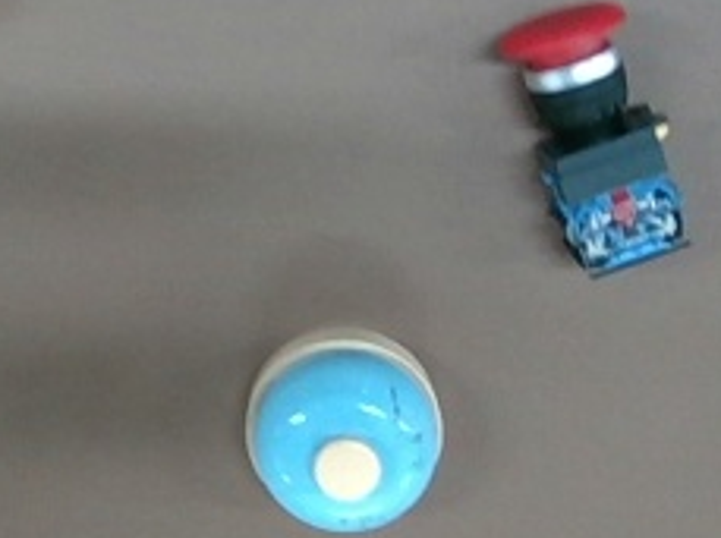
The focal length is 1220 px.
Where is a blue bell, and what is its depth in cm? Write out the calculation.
Location: (347, 432)
Edge pixels: (247, 432), (442, 432)
Apparent size = 442 − 247 = 195 px
True size ≈ 6.2 cm
Depth = focal length × true size ÷ apparent size = 1220 × 6.2 ÷ 195 = 38.8 cm
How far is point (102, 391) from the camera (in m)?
0.412
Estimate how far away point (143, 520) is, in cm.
42.1
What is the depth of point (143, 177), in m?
0.398
